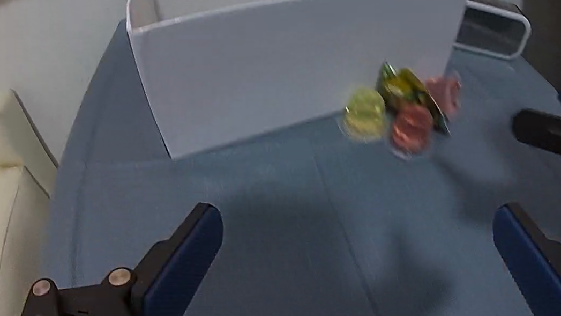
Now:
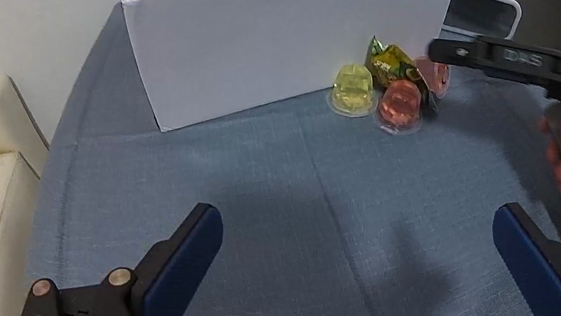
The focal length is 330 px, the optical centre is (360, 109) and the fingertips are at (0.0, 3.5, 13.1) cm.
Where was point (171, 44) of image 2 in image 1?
[180, 74]
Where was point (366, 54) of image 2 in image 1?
[377, 79]
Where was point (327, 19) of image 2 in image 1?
[338, 45]
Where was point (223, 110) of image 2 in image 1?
[233, 135]
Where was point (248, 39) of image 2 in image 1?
[258, 68]
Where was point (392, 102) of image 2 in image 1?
[404, 127]
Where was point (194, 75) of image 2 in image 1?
[204, 103]
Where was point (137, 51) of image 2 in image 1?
[145, 80]
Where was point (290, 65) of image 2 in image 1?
[300, 91]
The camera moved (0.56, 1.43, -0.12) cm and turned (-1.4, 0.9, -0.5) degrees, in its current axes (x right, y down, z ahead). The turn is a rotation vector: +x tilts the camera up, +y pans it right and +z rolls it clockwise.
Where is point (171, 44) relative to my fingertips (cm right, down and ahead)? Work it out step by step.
Match in image 1: (180, 74)
Lens distortion: too large to triangulate
Depth ≈ 19.3 cm
Right of the camera ≈ -12.8 cm
Down from the camera ≈ -4.4 cm
Offset = (right, down, depth) − fingertips = (-12.8, -4.4, 19.3) − (0.0, 3.5, 13.1) = (-12.8, -7.9, 6.2) cm
Is that point where the fingertips would close? no
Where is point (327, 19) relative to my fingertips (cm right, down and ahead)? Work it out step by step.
Match in image 1: (338, 45)
Lens distortion: too large to triangulate
Depth ≈ 24.9 cm
Right of the camera ≈ -2.5 cm
Down from the camera ≈ -7.1 cm
Offset = (right, down, depth) − fingertips = (-2.5, -7.1, 24.9) − (0.0, 3.5, 13.1) = (-2.5, -10.6, 11.8) cm
Is that point where the fingertips would close? no
